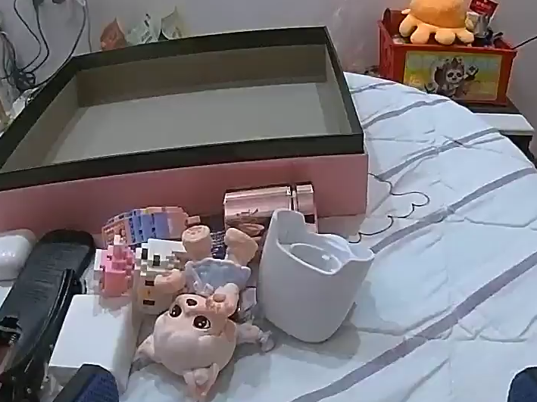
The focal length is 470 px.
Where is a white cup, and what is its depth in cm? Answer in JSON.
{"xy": [312, 281], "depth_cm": 21.4}
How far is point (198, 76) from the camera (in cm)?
46.7
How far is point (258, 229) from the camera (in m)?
0.260
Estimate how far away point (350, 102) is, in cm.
31.6
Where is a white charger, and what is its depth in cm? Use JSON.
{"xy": [96, 330], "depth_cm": 22.1}
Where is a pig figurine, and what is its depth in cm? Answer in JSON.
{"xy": [195, 330], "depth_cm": 20.9}
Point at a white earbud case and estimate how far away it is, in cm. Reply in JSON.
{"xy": [5, 256], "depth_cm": 26.7}
